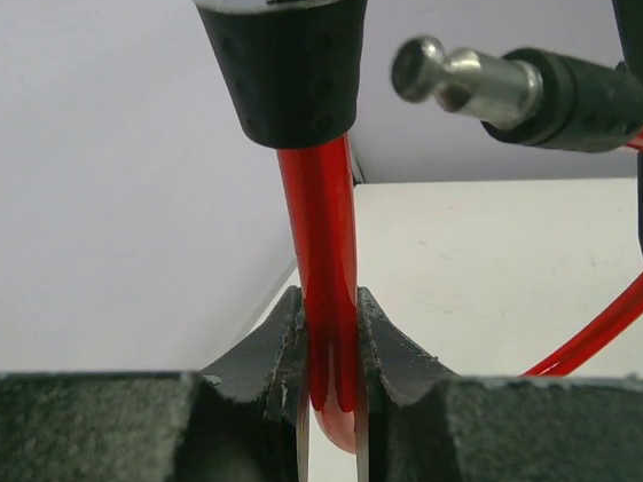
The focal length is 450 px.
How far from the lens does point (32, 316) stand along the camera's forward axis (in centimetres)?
48.0

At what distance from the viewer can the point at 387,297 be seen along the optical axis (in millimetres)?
635

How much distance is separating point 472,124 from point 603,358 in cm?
44.4

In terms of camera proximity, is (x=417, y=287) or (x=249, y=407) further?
(x=417, y=287)

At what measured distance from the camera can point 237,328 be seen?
714 mm

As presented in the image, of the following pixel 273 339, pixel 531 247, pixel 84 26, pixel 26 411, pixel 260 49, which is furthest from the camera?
pixel 531 247

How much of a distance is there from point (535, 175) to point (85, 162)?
26.84 inches

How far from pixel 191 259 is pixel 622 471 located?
64.3cm

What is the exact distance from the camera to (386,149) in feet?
2.888

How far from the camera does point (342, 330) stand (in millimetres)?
108

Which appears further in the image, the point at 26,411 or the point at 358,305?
the point at 358,305

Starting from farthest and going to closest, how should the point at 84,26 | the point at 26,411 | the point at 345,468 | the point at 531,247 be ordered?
the point at 531,247 > the point at 84,26 > the point at 345,468 > the point at 26,411

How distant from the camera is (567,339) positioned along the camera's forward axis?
483 mm

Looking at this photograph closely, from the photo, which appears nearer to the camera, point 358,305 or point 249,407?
point 249,407

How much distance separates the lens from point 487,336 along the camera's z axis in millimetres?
525

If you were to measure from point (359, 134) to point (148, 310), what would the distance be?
0.521 m

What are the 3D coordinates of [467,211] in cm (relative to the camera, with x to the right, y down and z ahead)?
(23.4, -4.8, 71.5)

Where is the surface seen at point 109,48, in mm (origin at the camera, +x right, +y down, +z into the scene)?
(-250, -227, 533)

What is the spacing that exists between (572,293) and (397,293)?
22.2 cm

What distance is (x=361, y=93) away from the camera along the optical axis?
2.705ft

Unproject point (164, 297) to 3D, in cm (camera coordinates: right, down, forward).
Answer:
(-21.0, 7.5, 60.7)

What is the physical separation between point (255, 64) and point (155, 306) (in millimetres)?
577

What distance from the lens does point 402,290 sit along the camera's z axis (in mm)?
634
